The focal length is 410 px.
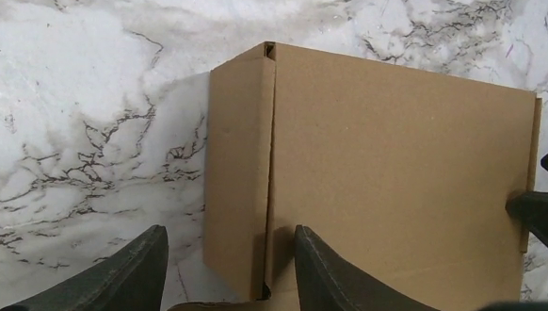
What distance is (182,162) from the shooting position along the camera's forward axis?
18.7 centimetres

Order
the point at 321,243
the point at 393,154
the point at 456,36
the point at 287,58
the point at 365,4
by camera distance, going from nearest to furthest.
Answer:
the point at 321,243, the point at 287,58, the point at 393,154, the point at 365,4, the point at 456,36

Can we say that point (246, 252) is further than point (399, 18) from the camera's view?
No

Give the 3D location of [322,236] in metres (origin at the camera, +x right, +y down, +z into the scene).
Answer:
(0.019, 0.032, 0.160)

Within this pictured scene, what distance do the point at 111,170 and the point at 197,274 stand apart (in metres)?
0.065

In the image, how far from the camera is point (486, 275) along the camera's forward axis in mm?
222

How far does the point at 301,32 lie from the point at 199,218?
0.357 ft

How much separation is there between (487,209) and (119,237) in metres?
0.186

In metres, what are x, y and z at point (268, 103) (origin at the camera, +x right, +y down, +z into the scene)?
(-0.002, -0.018, 0.147)

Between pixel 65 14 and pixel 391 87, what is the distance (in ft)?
0.446

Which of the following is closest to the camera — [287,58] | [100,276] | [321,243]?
[100,276]

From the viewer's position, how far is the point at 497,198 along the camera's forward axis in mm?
223

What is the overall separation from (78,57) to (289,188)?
0.330 feet

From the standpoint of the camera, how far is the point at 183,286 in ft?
0.620

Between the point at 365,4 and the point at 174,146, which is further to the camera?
the point at 365,4

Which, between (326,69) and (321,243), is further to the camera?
(326,69)

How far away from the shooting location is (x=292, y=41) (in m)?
0.215

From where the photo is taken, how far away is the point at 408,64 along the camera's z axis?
257 millimetres

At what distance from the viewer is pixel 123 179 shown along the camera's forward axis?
0.174 meters

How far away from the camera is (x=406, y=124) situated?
0.183 metres

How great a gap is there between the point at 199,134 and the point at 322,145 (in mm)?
63

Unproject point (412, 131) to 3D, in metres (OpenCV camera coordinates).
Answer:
(0.061, -0.010, 0.185)

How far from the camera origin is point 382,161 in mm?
176
